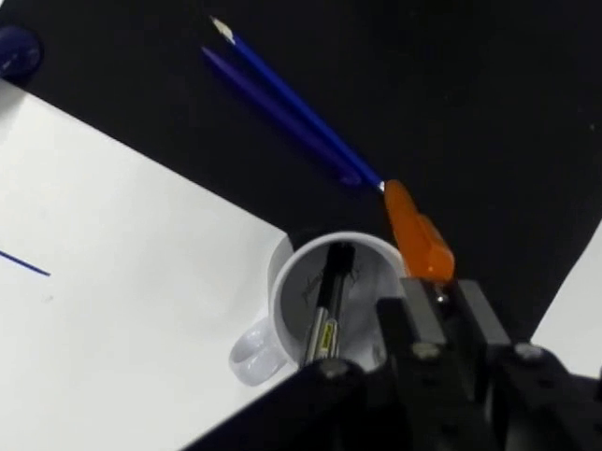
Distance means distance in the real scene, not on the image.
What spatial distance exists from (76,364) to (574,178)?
0.380 meters

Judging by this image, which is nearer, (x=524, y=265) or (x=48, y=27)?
(x=48, y=27)

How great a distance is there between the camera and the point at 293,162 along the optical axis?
44.6 centimetres

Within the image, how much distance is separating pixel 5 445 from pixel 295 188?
0.893 ft

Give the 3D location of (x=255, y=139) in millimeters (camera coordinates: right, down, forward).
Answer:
(-31, -59, 443)

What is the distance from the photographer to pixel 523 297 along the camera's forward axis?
0.467 meters

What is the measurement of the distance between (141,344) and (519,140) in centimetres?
30.5

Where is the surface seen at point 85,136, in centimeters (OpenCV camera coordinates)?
(-14.5, -5.9, 43.5)

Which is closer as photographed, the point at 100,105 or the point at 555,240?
the point at 100,105

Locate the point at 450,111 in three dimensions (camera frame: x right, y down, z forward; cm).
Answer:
(10.5, -8.0, 45.2)

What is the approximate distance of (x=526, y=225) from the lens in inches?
18.23

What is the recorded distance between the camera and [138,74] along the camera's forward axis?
0.434m

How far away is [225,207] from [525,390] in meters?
0.350

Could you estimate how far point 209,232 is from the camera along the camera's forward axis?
17.59 inches

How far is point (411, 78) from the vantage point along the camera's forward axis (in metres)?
0.448

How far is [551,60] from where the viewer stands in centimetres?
45.6

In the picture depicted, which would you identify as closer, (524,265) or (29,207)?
(29,207)

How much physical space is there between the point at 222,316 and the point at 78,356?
0.337 feet

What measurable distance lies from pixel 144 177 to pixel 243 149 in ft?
0.230

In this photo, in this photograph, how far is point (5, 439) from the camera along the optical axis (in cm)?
44.8

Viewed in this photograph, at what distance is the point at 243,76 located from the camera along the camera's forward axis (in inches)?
17.10
